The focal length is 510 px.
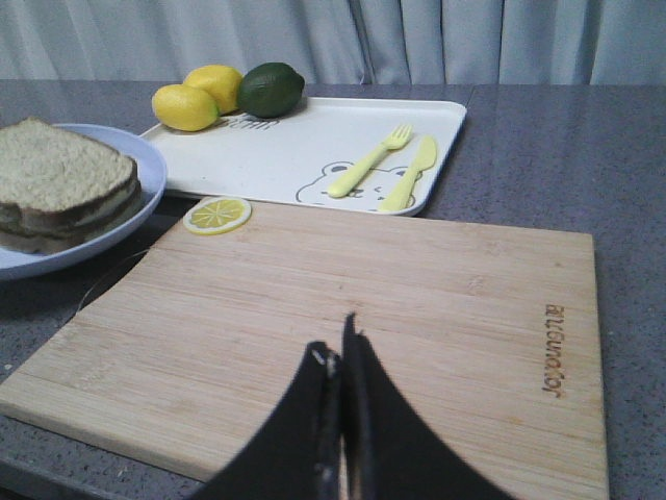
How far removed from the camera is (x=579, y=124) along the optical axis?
57.0 cm

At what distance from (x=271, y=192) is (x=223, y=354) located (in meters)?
0.226

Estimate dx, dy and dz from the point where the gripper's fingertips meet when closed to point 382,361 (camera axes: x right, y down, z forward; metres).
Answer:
(0.027, 0.039, 0.176)

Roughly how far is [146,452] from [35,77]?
3.092ft

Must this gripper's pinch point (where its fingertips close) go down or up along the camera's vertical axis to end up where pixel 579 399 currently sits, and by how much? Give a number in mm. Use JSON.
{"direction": "down", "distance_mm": 49}

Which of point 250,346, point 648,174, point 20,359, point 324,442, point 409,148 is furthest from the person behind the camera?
point 409,148

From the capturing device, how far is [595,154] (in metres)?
0.509

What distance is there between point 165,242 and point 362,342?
1.121 ft

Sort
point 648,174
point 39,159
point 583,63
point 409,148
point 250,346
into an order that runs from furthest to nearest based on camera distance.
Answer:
point 583,63 → point 409,148 → point 648,174 → point 39,159 → point 250,346

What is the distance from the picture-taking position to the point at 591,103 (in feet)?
2.013

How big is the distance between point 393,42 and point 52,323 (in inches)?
21.78

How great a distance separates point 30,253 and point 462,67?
568 mm

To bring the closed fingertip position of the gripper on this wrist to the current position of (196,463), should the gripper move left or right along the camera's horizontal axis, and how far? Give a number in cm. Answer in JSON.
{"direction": "left", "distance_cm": 6.9}

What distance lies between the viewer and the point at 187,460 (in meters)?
0.256

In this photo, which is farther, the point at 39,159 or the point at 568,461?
the point at 39,159

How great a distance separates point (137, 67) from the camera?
88.4 centimetres

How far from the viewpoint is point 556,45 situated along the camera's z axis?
0.660m

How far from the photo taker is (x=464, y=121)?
61.1 centimetres

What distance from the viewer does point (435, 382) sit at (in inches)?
10.86

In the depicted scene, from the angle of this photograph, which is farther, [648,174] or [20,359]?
[648,174]

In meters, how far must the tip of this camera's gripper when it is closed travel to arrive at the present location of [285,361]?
0.190

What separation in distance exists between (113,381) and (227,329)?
0.071 m

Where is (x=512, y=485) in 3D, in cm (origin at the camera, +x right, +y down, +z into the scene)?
(8.0, 10.8, 22.6)

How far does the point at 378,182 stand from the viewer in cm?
49.8

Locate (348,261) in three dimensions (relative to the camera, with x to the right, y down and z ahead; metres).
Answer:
(0.013, 0.017, 0.374)

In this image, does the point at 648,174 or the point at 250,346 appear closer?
the point at 250,346

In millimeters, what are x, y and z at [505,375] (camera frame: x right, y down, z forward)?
(94, 73, 275)
